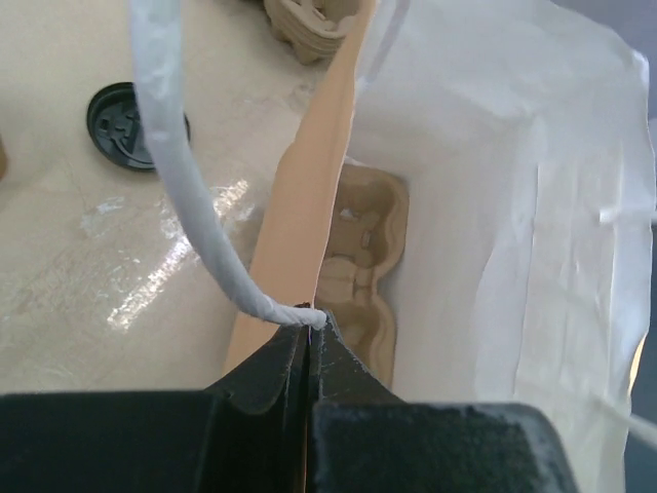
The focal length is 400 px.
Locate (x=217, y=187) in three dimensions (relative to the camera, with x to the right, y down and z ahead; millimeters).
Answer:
(-124, -66, 421)

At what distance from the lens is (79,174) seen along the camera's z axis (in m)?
0.37

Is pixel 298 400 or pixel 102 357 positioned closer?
pixel 298 400

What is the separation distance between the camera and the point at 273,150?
46.1 cm

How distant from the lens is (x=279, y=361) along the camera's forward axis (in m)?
0.09

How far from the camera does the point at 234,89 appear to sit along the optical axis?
1.505ft

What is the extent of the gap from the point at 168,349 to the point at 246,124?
0.26 metres

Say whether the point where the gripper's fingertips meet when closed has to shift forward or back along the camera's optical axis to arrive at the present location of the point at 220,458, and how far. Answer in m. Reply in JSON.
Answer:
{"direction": "back", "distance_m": 0.111}

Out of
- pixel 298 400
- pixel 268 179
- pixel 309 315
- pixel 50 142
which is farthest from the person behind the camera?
pixel 268 179

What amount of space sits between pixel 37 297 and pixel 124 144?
15.6 cm

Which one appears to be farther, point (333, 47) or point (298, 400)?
point (333, 47)

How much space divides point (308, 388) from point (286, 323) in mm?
37

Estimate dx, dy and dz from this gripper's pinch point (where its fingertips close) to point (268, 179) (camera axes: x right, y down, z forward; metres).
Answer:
(-0.066, -0.103, 0.300)

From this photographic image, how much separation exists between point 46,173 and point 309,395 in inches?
15.34

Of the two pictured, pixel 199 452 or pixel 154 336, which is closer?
pixel 199 452

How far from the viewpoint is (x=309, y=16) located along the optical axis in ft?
1.45

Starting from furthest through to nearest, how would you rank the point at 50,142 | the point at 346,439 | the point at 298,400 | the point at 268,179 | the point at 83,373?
the point at 268,179
the point at 50,142
the point at 83,373
the point at 298,400
the point at 346,439

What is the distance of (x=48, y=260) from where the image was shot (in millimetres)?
340

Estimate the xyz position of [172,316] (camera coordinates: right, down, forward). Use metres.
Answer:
(-0.151, 0.062, 0.371)

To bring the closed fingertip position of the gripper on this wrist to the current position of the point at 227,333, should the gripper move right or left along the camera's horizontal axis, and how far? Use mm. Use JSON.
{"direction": "left", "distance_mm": 96}

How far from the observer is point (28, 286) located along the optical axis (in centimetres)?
32.9

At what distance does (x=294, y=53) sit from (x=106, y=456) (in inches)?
21.52

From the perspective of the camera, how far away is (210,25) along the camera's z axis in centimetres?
46.7

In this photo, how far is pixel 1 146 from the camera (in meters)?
0.32

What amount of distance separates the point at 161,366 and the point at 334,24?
432 mm

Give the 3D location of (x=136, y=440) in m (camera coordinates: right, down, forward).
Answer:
(-0.016, 0.015, 0.031)

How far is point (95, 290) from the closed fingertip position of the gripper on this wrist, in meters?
0.29
